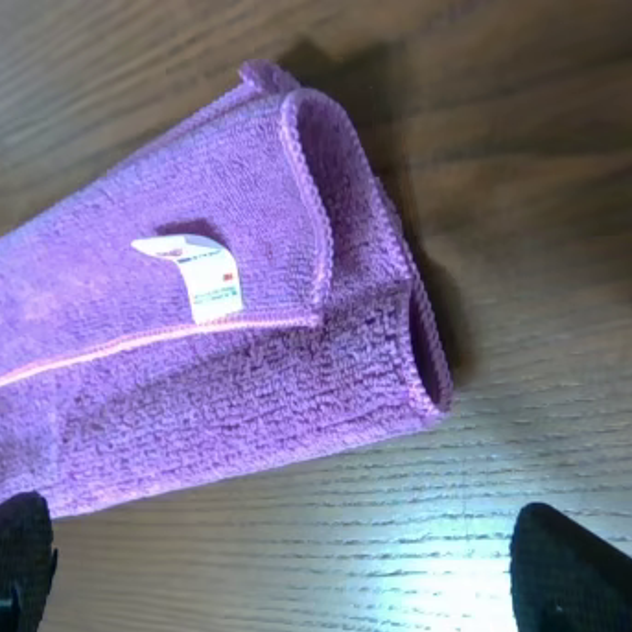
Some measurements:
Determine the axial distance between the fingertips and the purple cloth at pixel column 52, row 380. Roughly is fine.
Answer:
That'd be 13 cm.
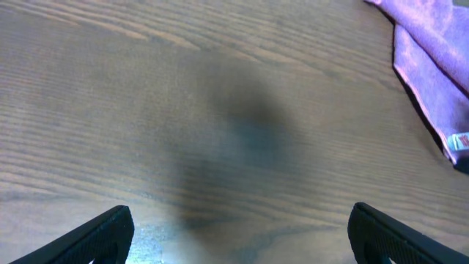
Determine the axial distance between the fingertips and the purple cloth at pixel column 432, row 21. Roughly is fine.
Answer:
That'd be 33 cm.
